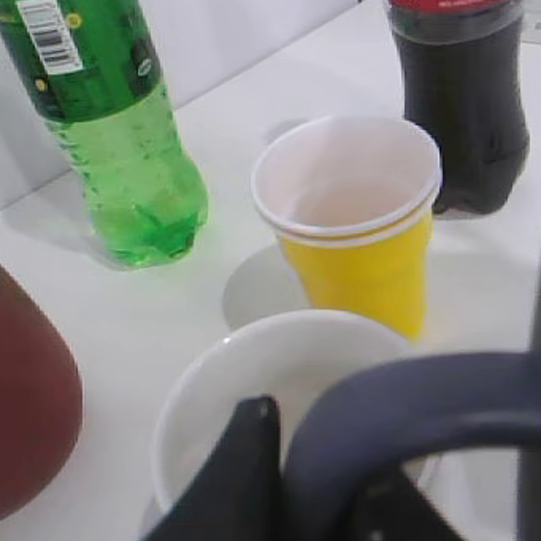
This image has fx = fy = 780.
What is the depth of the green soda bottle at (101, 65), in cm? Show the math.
Physical span ≈ 5.8 cm
Edge pixels: (28, 91), (155, 47)
Apparent span = sqrt((155 - 28)^2 + (91 - 47)^2) = 134 px
Distance from the camera = focal length * physical span / apparent span = 780 * 5.8 / 134 = 33.8 cm
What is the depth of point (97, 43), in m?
0.321
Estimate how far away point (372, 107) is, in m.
0.472
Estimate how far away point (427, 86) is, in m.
0.334
